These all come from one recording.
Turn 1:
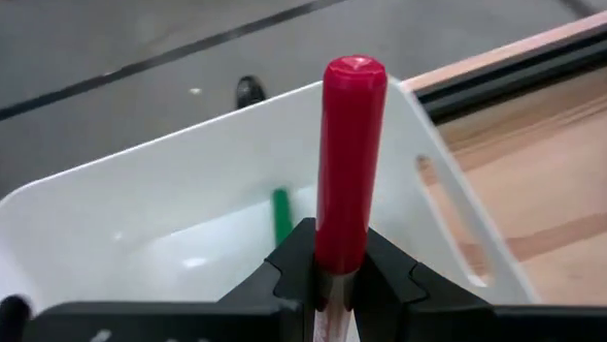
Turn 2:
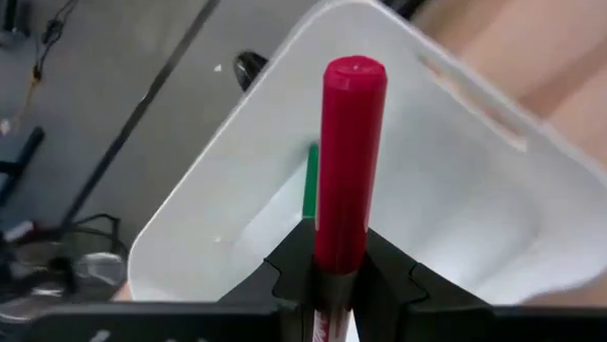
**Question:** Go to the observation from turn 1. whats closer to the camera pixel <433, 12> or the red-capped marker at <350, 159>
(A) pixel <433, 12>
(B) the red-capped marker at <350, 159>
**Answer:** B

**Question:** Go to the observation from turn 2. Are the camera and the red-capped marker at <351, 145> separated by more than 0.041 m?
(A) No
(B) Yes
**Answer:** B

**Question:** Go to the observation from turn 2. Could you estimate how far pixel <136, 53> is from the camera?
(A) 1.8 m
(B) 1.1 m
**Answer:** A

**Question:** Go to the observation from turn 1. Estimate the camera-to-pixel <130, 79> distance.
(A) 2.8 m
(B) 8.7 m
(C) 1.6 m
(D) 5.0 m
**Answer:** C

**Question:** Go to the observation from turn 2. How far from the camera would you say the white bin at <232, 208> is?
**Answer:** 0.2 m

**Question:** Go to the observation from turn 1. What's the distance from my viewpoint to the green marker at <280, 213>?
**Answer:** 0.2 m

